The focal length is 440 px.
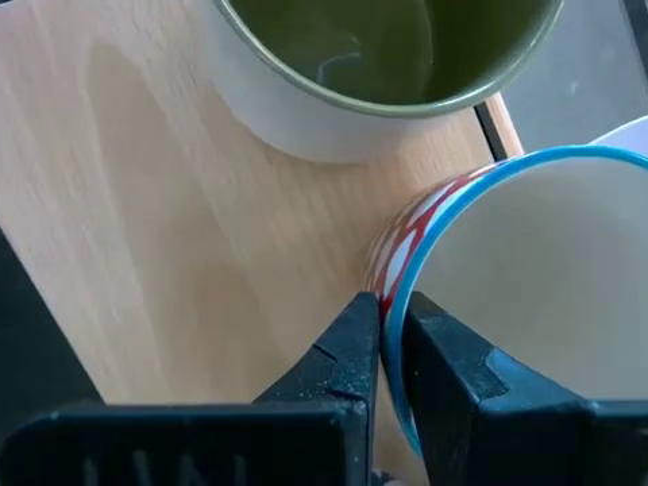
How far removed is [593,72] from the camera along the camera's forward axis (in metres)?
1.138

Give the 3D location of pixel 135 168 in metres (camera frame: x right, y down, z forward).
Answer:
(-0.073, -0.029, 0.177)

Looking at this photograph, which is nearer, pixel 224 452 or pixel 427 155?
pixel 224 452

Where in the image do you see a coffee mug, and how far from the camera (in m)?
[575,282], 0.124 m

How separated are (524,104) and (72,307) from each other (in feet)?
3.920

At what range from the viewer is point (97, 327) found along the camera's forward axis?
179 mm

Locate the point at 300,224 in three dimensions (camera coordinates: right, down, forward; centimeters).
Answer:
(-0.9, -0.8, 18.8)

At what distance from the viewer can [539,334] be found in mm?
130

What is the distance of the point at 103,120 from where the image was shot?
0.571 feet

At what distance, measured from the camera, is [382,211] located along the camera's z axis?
0.193m

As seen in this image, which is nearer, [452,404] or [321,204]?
[452,404]

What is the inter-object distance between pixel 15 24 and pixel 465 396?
0.652 ft

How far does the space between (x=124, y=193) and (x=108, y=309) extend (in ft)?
0.152

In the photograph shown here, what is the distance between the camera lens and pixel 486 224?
0.129 metres

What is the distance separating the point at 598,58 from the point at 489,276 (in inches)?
52.34

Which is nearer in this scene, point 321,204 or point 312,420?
point 312,420

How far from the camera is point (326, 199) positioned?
0.189 m

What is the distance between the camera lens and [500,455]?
0.161ft
